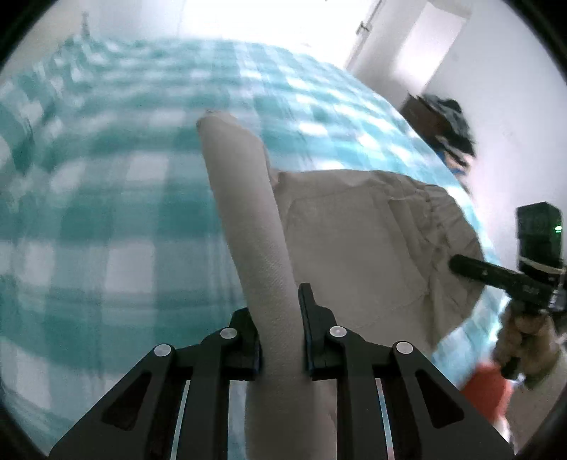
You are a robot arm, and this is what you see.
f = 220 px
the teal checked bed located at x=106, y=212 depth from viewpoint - 236 millimetres
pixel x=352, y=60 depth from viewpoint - 1800 millimetres
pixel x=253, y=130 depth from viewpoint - 406 millimetres
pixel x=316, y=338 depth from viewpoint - 82 millimetres
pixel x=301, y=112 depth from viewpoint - 510 millimetres
